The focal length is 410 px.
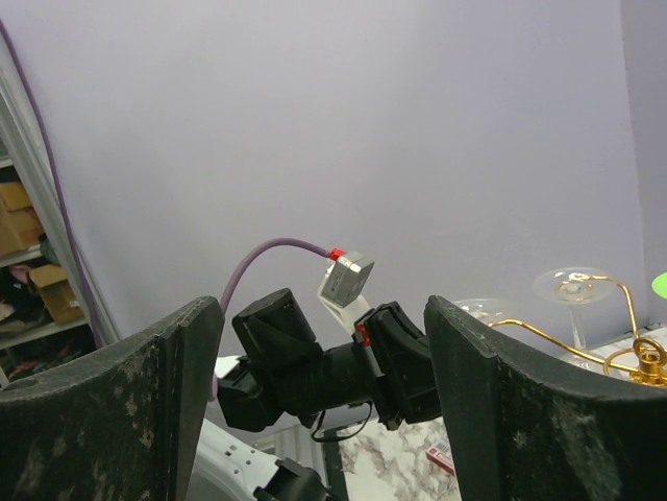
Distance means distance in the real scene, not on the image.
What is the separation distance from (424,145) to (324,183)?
190 mm

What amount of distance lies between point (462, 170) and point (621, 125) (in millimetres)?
326

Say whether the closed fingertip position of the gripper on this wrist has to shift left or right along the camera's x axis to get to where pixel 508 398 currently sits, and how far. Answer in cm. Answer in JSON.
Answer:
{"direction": "right", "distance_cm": 3.8}

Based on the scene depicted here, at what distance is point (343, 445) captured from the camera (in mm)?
750

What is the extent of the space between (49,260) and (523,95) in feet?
7.24

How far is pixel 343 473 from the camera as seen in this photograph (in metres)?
0.69

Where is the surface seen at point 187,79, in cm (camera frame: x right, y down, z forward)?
(-24.0, -27.8, 64.9)

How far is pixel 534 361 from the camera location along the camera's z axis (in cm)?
8.3

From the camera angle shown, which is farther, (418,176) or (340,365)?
(418,176)

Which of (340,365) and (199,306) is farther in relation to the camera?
(340,365)

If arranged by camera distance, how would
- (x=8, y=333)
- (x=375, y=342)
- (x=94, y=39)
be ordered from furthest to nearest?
(x=8, y=333) > (x=94, y=39) > (x=375, y=342)

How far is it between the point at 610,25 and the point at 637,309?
1.877ft

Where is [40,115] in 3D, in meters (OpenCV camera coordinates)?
(-0.467, -0.217, 0.635)

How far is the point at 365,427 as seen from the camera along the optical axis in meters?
0.78

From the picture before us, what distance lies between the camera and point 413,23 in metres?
0.67

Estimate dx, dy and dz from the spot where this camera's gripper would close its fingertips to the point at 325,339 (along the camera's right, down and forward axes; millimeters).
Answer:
(-16, 146, 640)

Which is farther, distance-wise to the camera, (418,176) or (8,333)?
(8,333)

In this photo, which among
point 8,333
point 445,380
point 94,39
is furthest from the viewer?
point 8,333

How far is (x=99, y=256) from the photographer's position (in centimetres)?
69.8

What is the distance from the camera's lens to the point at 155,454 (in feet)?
0.31

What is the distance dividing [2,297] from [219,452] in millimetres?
2228

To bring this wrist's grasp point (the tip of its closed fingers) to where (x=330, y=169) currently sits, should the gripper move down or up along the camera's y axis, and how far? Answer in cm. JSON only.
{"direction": "up", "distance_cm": 16.6}

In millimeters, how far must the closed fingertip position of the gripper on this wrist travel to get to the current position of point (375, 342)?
209

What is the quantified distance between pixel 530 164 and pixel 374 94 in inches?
12.77

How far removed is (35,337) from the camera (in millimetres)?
2132

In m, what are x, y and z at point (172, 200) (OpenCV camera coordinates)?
(-0.279, -0.089, 0.691)

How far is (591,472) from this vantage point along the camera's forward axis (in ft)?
0.18
